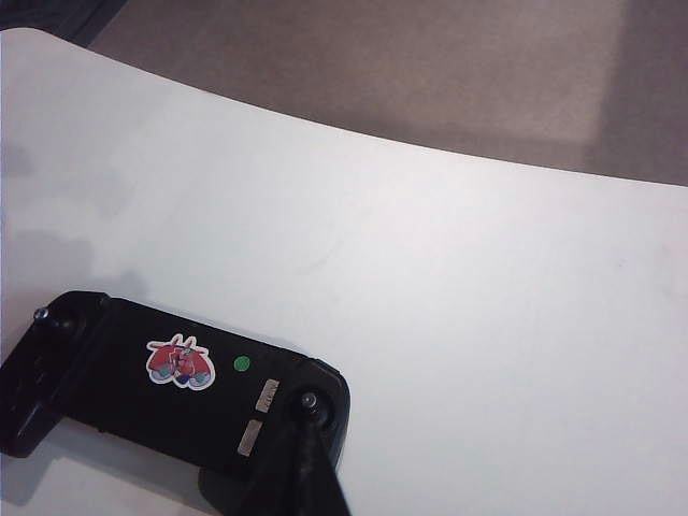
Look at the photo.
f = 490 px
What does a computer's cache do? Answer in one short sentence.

It keeps often-used data close at hand so it can be reached faster.

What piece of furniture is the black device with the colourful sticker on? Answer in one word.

Table

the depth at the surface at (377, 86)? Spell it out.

One hundred fifty-two centimetres

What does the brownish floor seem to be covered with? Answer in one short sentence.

It seems to be covered with carpet.

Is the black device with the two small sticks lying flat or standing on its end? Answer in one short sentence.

It is lying flat.

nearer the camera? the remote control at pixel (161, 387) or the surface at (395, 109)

The remote control at pixel (161, 387)

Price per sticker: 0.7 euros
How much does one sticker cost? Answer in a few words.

0.7 euros

